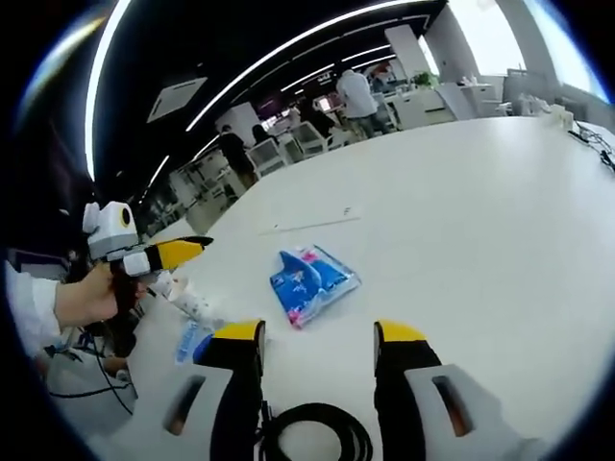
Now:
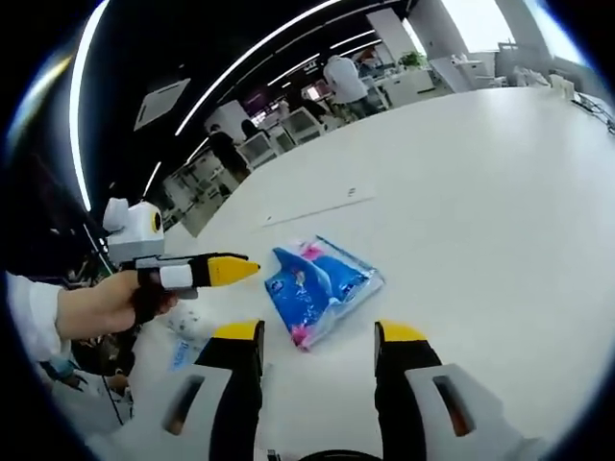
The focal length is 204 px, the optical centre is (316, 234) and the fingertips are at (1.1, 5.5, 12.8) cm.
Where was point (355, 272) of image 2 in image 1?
[339, 274]
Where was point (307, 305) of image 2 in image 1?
[303, 296]
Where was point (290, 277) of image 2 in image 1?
[291, 274]
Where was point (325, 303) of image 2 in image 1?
[315, 293]
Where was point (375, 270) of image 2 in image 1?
[354, 273]
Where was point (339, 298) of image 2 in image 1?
[326, 289]
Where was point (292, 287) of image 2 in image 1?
[292, 283]
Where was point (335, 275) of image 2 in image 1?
[325, 275]
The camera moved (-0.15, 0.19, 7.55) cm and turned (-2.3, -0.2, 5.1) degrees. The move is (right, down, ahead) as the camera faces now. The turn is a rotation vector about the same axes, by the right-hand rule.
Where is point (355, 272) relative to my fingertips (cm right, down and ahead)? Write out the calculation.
In image 1: (339, 274)
Lens distortion: too large to triangulate
Depth by eye ≈ 20.2 cm
Right of the camera = (x − centre x) × depth / focal length = (355 − 316) × 20.2 / 204 = 3.9 cm
Down from the camera = (y − centre y) × depth / focal length = (272 − 234) × 20.2 / 204 = 3.8 cm
From the fingertips = (right, down, depth) − fingertips = (3.9, 3.8, 20.2) − (1.1, 5.5, 12.8) = (2.8, -1.7, 7.4) cm
Is that point where the fingertips would close? no
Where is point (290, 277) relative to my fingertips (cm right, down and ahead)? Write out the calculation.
In image 1: (291, 274)
Lens distortion: small
With the camera's turn undone = (291, 274) rotated by (2.3, 0.2, -5.1) degrees = (295, 268)
Disparity in y = 268 − 277 = -9 px, too small to triangulate
Depth by eye ≈ 25.4 cm
Right of the camera = (x − centre x) × depth / focal length = (290 − 316) × 25.4 / 204 = -3.2 cm
Down from the camera = (y − centre y) × depth / focal length = (277 − 234) × 25.4 / 204 = 5.4 cm
From the fingertips = (right, down, depth) − fingertips = (-3.2, 5.4, 25.4) − (1.1, 5.5, 12.8) = (-4.3, -0.1, 12.6) cm
Is that point where the fingertips would close? no
